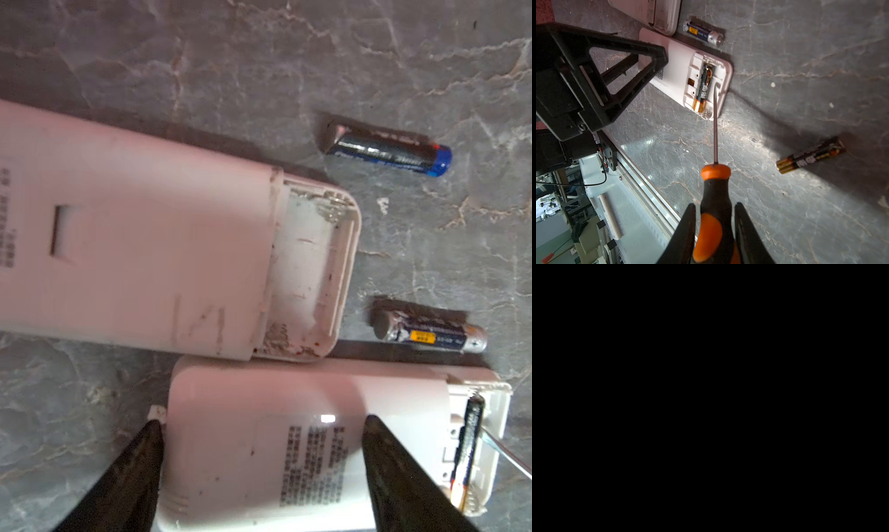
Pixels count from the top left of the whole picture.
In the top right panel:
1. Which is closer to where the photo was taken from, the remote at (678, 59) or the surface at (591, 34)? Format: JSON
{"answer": "surface at (591, 34)"}
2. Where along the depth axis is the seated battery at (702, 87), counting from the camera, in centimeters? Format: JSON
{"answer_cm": 13.3}
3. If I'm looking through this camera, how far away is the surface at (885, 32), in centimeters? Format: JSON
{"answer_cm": 7.3}
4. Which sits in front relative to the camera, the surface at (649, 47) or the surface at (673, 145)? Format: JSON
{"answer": "surface at (649, 47)"}
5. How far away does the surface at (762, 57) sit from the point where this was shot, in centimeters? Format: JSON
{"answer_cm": 11.0}
